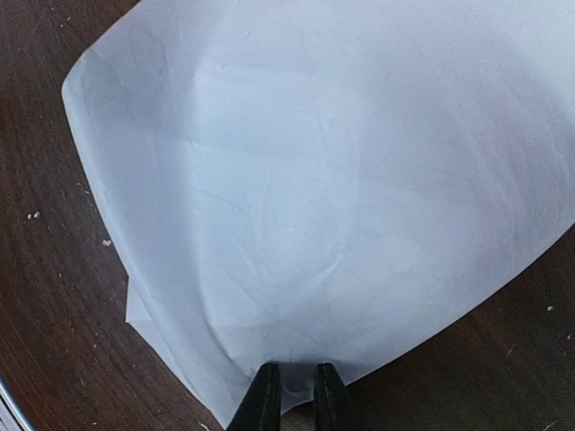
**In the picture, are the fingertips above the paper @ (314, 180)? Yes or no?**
No.

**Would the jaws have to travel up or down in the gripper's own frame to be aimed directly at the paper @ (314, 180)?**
Up.

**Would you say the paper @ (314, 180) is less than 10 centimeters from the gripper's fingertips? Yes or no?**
Yes.

